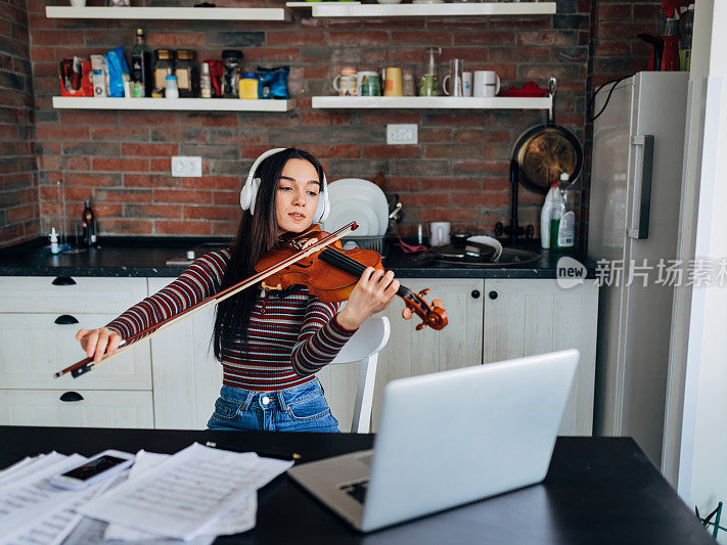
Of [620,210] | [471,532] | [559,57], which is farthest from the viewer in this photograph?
[559,57]

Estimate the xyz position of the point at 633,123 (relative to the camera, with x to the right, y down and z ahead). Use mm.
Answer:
(885, -489, 2378)

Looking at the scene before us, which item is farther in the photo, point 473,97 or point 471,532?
point 473,97

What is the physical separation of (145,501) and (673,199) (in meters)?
1.98

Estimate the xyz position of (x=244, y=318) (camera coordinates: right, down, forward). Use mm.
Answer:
(-273, 106, 1686)

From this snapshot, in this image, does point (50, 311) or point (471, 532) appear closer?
point (471, 532)

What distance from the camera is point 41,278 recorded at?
8.68 feet

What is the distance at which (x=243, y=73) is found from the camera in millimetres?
3004

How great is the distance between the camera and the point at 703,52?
1.98 meters

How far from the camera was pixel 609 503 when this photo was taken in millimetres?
1052

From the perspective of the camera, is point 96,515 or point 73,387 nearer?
point 96,515

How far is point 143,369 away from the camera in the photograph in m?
2.72

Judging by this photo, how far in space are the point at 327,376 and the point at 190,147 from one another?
46.8 inches

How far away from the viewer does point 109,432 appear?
132 cm

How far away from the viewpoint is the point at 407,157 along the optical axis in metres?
3.11

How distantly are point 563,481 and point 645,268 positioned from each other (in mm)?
1506

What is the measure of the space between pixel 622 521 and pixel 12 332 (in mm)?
2360

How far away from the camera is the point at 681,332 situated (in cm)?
209

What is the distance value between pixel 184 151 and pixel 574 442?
91.8 inches

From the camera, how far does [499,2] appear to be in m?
2.80

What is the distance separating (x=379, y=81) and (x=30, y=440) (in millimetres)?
2129

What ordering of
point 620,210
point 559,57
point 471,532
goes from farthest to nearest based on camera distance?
point 559,57 > point 620,210 > point 471,532

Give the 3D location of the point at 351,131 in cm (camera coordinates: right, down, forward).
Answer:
(-5, -60, 310)
